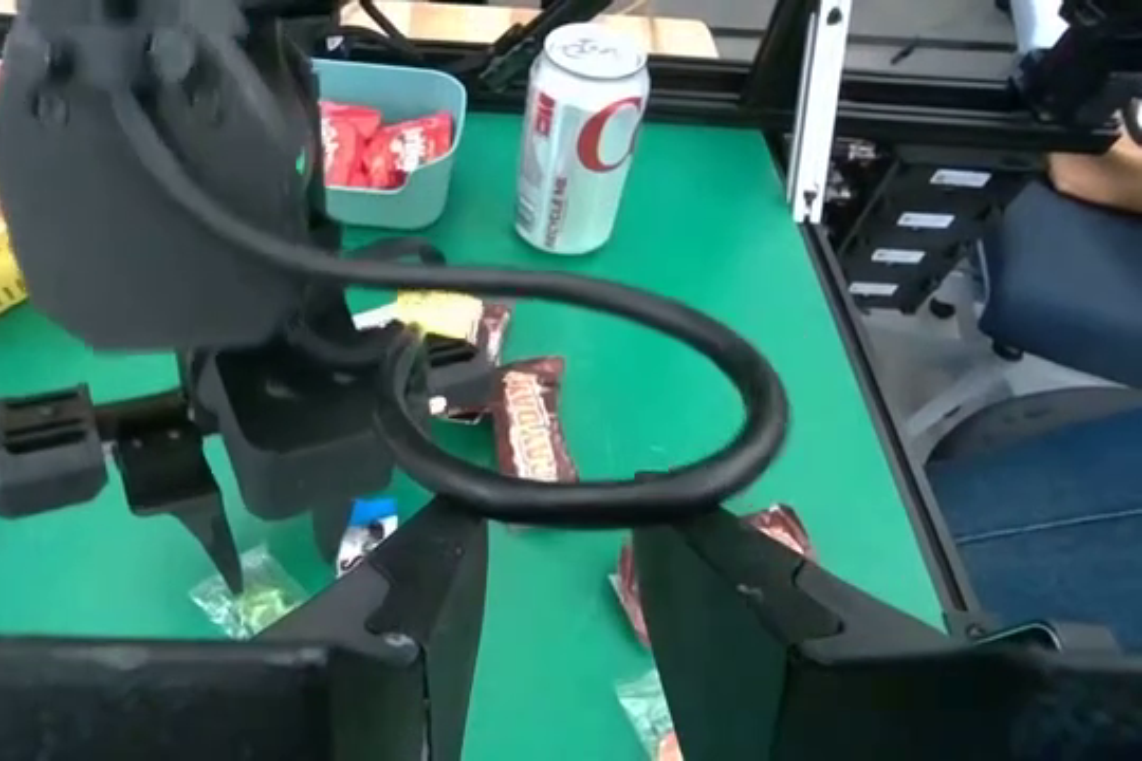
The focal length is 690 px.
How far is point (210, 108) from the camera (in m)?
0.134
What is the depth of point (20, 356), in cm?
37.1
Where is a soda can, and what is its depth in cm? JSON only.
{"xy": [576, 136], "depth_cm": 36.4}
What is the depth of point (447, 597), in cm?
6.8
